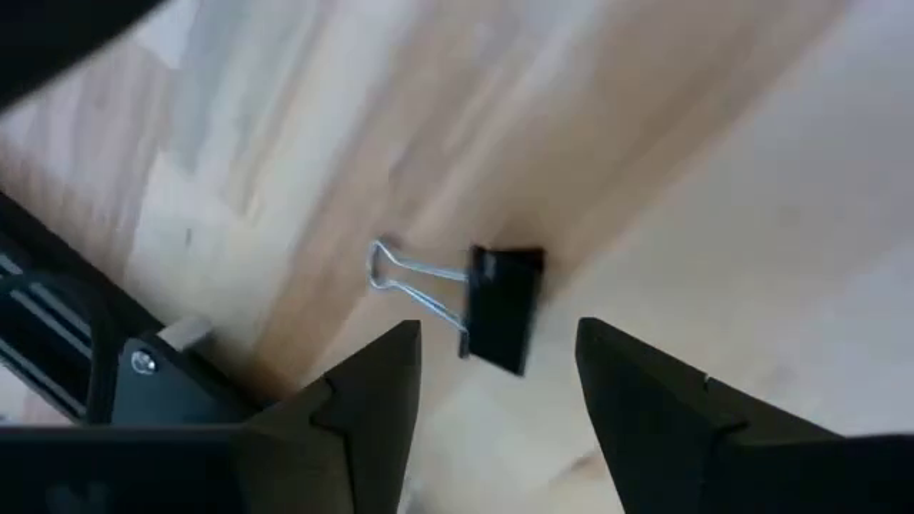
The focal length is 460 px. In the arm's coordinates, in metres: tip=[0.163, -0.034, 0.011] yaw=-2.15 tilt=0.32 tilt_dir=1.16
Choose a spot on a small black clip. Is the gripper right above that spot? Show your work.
Small black clip: pixel (499, 309)
Spot straight below the gripper: (520, 303)
Gap right in the picture ≈ -0.006 m
Gap up in the picture ≈ -0.003 m
Picture right, in the arm's axes = (cos(yaw), sin(yaw)) = (cos(-2.15), sin(-2.15)) = (-0.547, -0.837)
Picture up, in the arm's axes = (-sin(yaw), cos(yaw)) = (0.837, -0.547)
Move = gap right × picture right + gap up × picture up = -0.006 × (-0.547, -0.837) + (-0.003) × (0.837, -0.547) = (0.001, 0.007) m
Target = tip + move = (0.163, -0.034) + (0.001, 0.007) = (0.164, -0.027) m
Distance to move = √(0.001² + 0.007²) = 0.007 m
Lined up (within 0.02 m)? 0.007 < 0.02, so yes
